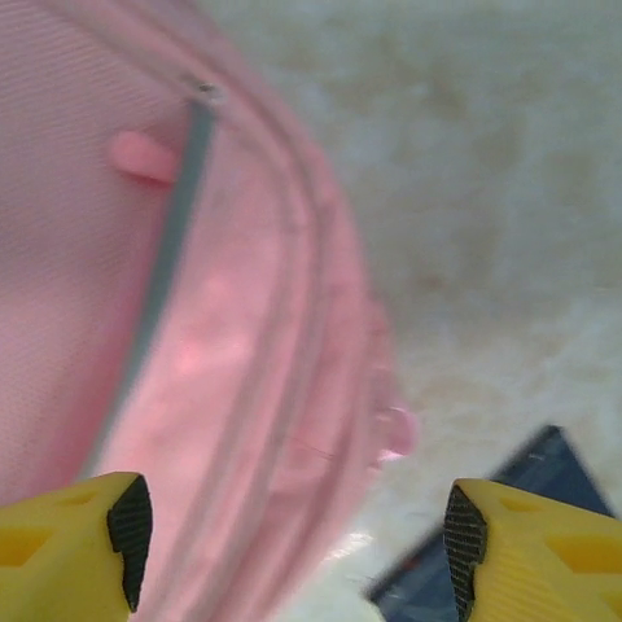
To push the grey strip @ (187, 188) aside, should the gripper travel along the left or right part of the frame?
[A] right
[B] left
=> B
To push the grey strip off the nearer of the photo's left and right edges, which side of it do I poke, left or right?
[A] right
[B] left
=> A
